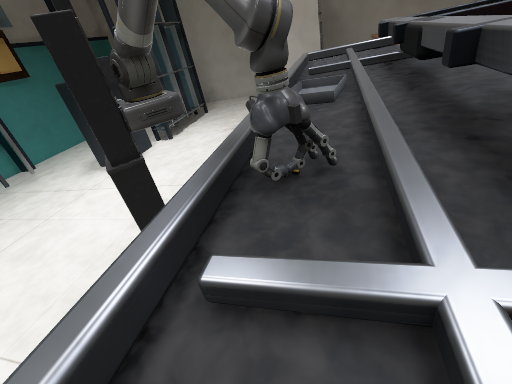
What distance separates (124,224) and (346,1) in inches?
219.72

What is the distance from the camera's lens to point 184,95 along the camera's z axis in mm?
4966

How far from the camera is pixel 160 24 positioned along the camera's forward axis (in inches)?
172.24

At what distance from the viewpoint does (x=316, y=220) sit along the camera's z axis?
1.394ft

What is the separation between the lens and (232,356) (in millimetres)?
268

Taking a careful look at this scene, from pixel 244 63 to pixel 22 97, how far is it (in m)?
4.382

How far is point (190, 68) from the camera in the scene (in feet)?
17.041

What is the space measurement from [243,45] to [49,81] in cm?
652.1

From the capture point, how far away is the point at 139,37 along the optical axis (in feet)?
2.409

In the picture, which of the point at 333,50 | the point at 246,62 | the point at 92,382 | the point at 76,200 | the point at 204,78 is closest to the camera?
the point at 92,382

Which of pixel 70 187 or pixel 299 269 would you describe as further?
pixel 70 187

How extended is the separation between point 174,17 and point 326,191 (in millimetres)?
5596

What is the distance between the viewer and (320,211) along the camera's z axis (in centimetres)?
44.3

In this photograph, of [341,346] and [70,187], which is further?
[70,187]

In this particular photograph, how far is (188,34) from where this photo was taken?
596.9cm

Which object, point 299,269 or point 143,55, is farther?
point 143,55

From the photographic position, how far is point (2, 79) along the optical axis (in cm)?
435.3

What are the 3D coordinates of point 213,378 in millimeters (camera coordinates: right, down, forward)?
(-42, 184, 253)

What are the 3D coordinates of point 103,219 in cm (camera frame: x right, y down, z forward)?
(-148.2, 26.7, 249.7)

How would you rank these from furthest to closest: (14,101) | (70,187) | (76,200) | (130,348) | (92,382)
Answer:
(14,101) > (70,187) > (76,200) > (130,348) > (92,382)

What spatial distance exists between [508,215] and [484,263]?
10.9 cm

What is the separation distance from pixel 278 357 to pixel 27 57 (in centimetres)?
672.9

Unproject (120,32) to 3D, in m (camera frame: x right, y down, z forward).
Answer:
(-0.386, -0.454, 0.731)
